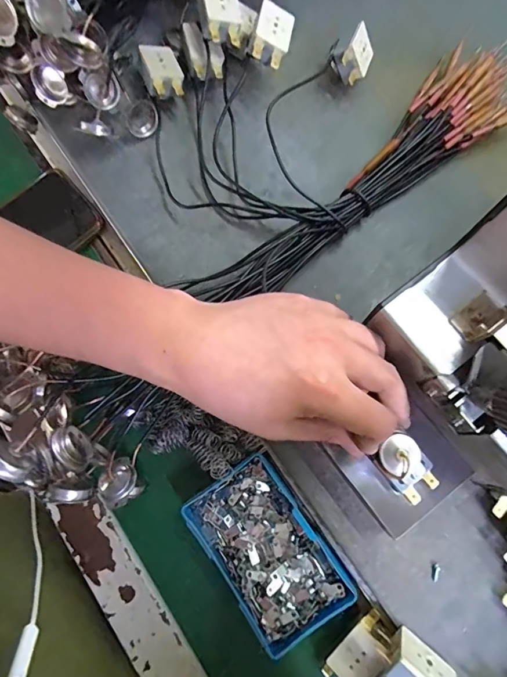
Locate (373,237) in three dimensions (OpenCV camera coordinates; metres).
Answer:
(0.097, -0.081, 0.323)

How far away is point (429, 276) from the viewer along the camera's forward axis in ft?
0.739

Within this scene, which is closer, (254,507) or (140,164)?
(254,507)

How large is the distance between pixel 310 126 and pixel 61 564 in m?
0.407

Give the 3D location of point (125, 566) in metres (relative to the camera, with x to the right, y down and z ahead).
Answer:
(-0.095, 0.170, 0.300)

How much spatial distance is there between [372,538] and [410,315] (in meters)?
0.154

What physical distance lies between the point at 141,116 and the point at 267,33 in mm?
117

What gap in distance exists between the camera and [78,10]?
29.4 cm

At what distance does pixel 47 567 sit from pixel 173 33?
45.0 centimetres

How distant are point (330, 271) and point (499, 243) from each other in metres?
0.123

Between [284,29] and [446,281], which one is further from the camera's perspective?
[284,29]

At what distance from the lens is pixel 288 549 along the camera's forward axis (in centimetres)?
29.1

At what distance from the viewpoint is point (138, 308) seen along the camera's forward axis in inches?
8.03

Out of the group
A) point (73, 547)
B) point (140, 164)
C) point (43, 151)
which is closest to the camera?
point (73, 547)

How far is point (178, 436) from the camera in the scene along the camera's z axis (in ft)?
0.994

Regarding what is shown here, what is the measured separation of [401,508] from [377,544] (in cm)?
3.8

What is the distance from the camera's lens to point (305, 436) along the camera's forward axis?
0.777ft

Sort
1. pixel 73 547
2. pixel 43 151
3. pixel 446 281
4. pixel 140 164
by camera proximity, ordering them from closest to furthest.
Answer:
1. pixel 446 281
2. pixel 73 547
3. pixel 140 164
4. pixel 43 151

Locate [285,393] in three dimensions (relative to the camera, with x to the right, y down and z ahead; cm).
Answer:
(1.6, 2.8, 20.2)

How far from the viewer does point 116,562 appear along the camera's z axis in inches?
11.84

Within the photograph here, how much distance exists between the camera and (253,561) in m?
0.291

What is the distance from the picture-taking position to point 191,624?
0.302 metres
